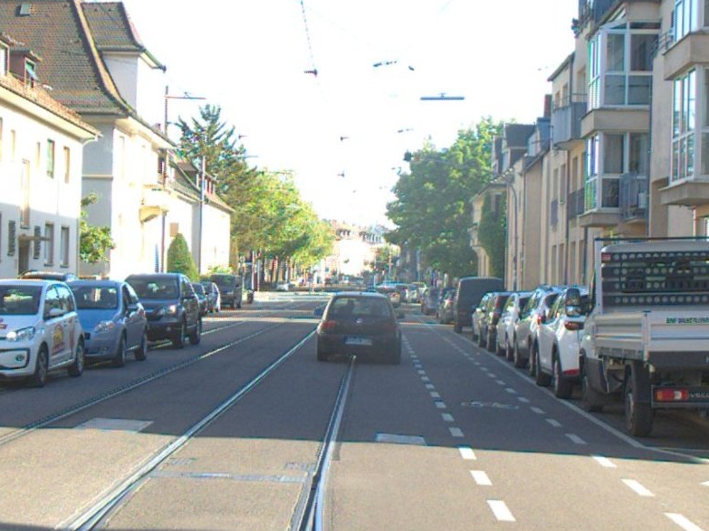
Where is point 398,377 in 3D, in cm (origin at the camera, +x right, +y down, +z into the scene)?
(75, 183, 2524)

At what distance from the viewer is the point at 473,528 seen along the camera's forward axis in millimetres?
9688

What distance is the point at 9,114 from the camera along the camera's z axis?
4577cm

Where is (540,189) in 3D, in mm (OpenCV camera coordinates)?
(8112, -3167, 65162)

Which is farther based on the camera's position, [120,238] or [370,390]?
[120,238]

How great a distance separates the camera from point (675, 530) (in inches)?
392

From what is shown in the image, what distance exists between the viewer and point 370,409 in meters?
18.4

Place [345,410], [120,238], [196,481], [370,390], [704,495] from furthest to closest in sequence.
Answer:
[120,238]
[370,390]
[345,410]
[704,495]
[196,481]

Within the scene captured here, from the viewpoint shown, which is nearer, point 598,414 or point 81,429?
point 81,429

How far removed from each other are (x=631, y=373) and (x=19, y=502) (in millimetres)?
9613

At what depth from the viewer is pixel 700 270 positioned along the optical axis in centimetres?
1933

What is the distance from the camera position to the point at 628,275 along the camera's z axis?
19349 mm

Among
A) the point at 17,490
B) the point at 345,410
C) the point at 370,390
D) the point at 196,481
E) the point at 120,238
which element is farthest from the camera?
the point at 120,238

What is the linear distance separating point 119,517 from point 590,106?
34.8 meters

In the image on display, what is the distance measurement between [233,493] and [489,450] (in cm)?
457

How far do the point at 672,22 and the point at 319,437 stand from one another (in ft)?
77.7

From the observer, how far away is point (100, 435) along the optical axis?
14.2 m

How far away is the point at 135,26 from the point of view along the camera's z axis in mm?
72278

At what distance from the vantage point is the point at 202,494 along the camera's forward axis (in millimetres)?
10546

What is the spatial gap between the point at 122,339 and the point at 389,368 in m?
5.49

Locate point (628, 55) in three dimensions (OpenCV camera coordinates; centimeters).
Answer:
(753, -553, 4115)

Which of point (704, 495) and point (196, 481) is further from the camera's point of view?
point (704, 495)

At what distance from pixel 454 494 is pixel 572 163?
4043cm
